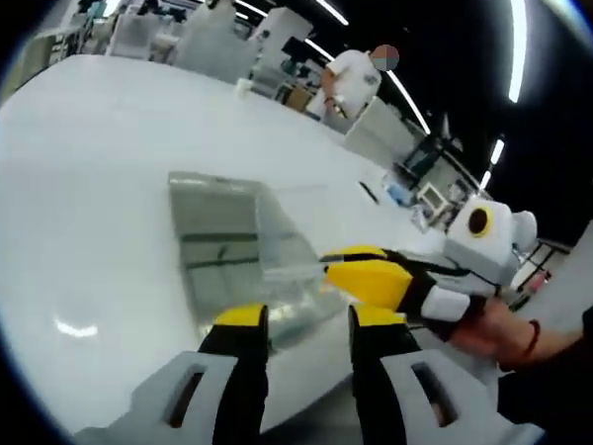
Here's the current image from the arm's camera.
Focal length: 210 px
Depth to point <199, 59>, please. (Unit: cm) Answer in a sentence.
Answer:
I'd say 80.3 cm.
In this image, which is closer: point <221, 77> or point <472, 173>? Tell me briefly.
Answer:
Point <221, 77>.
Which is the far one, point <342, 130> or point <177, 63>? Answer in a sentence.
Answer:
That would be point <342, 130>.
Give an estimate of the distance between point <472, 173> and point <221, 77>. (Unit: cm) Tell me briefly.
Answer:
About 582.6 cm, straight-line.
